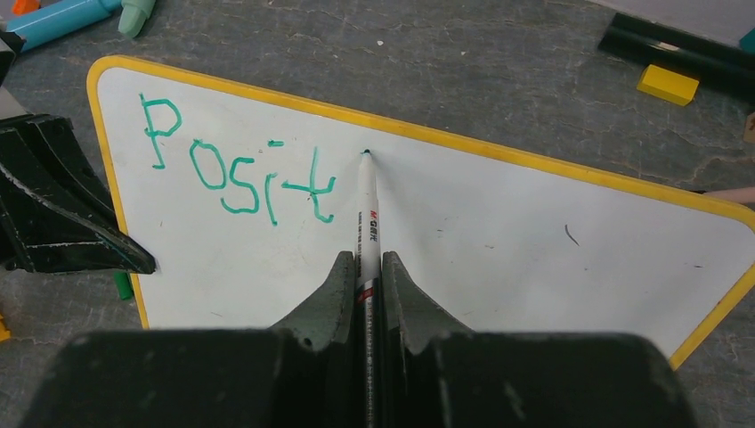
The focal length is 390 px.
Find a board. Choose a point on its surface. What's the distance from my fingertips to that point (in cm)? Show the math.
Where the fingertips would meet: at (372, 259), depth: about 14.9 cm
Board: at (546, 244), depth: about 18.8 cm
Ahead = object depth - fingertip depth = 18.8 - 14.9 = 3.9 cm
Right of the fingertips: about 8.5 cm
Down from the fingertips: about -0.3 cm
Total distance = sqrt(ahead^2 + right^2 + down^2) = sqrt(3.9^2 + 8.5^2 + (-0.3)^2) = 9.4 cm
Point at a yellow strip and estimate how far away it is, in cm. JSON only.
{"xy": [515, 156], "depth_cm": 17.2}
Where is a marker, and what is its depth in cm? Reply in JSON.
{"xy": [368, 232], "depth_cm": 14.4}
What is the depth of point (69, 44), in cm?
49.9
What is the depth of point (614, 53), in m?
0.417
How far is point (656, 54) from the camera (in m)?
0.395
